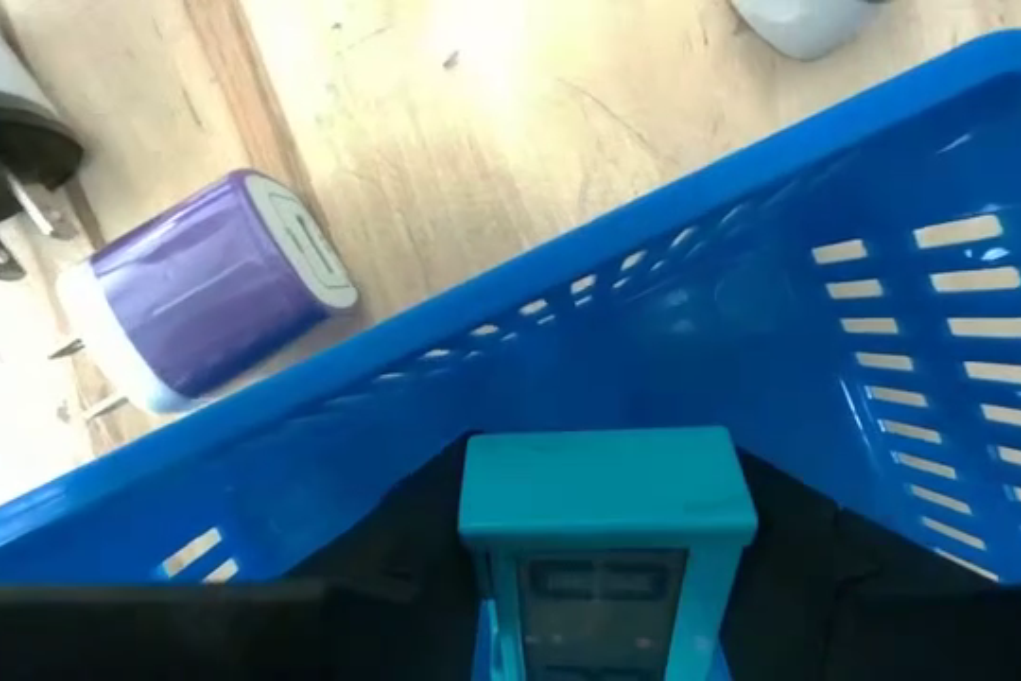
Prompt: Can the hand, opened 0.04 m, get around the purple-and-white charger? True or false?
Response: true

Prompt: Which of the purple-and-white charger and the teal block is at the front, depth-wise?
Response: the teal block

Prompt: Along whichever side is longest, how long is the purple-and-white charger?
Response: about 0.040 m

